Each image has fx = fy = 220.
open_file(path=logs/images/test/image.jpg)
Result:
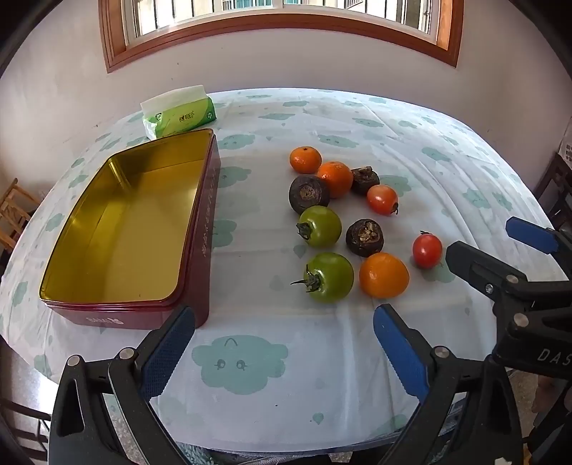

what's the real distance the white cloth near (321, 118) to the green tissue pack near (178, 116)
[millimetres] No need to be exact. My estimate is 275 millimeters.
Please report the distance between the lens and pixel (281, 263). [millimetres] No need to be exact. 185 millimeters, roughly.
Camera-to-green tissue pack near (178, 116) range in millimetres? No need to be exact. Approximately 324 millimeters.
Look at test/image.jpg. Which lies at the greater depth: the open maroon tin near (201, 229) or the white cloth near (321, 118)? It would be the white cloth.
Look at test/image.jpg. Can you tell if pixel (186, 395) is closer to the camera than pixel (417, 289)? Yes.
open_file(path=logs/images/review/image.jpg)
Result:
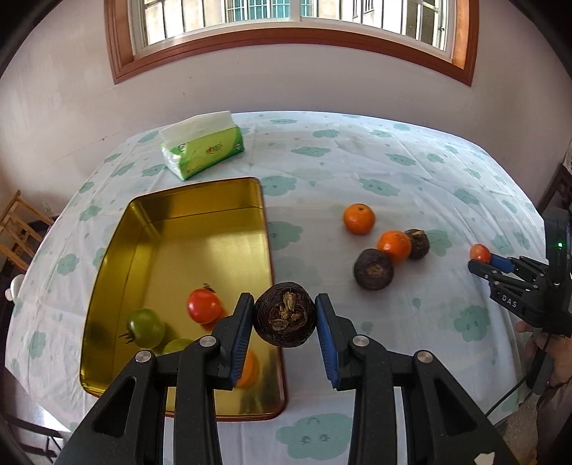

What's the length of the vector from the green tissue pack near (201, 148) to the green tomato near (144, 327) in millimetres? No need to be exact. It comes to 286 millimeters.
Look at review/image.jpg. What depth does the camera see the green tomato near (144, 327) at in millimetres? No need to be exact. Estimated at 151 millimeters.
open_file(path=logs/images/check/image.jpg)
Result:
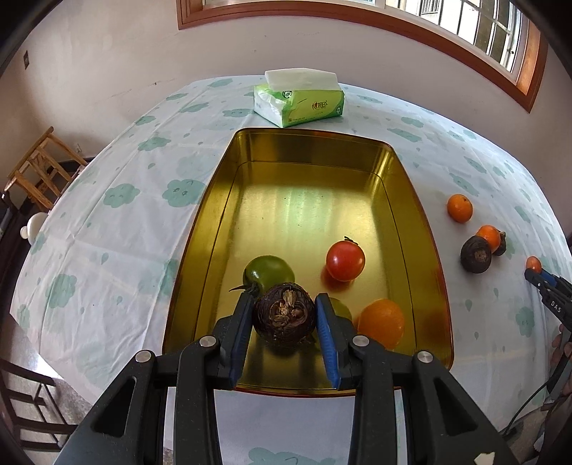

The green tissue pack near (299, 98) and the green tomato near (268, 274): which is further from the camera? The farther one is the green tissue pack.
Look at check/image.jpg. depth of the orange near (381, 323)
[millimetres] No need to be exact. Close to 128 millimeters.
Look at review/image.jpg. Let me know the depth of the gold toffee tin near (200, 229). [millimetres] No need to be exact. Estimated at 261 millimeters.
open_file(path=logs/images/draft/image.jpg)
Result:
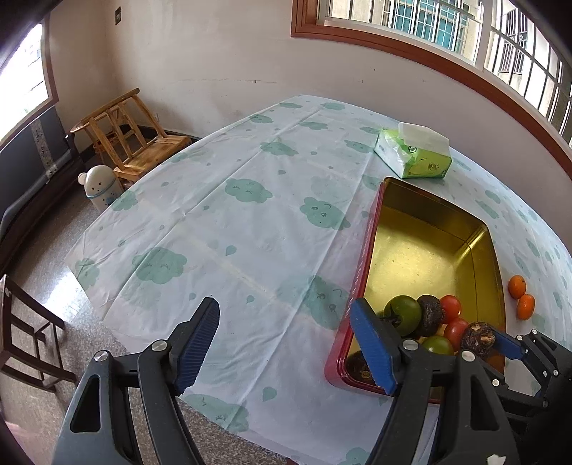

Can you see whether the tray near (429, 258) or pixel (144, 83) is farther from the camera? Pixel (144, 83) is further.
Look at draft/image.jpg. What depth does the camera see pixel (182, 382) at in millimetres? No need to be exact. 60 millimeters from the camera.
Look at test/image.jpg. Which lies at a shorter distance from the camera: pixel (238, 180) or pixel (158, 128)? Pretty sure it's pixel (238, 180).
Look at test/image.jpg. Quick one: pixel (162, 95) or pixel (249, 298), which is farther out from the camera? Pixel (162, 95), it's more distant.
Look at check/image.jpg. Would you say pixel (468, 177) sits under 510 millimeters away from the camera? Yes.
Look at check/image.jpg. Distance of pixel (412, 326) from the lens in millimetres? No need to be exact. Roughly 152 millimeters.
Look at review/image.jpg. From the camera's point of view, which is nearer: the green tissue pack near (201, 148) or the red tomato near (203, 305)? Going with the red tomato.
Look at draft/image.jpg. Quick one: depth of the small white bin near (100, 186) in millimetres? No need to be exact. Roughly 880 millimeters.
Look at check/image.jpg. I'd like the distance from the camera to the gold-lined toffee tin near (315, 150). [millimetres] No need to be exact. Maybe 236 millimeters.
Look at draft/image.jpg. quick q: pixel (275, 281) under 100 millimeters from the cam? No.
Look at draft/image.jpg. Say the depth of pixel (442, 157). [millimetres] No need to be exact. Its depth is about 306 millimeters.
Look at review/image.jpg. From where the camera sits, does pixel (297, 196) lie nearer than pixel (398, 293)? No.
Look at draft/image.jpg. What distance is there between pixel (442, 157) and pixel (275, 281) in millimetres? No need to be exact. That's roughly 368 millimeters.
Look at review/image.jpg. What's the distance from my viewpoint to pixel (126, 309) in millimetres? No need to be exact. Somewhere near 188 millimeters.
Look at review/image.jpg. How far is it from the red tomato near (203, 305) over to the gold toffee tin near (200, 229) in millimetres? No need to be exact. It's about 119 millimeters.
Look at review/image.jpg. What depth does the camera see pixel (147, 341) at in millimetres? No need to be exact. Depth: 150 millimeters.
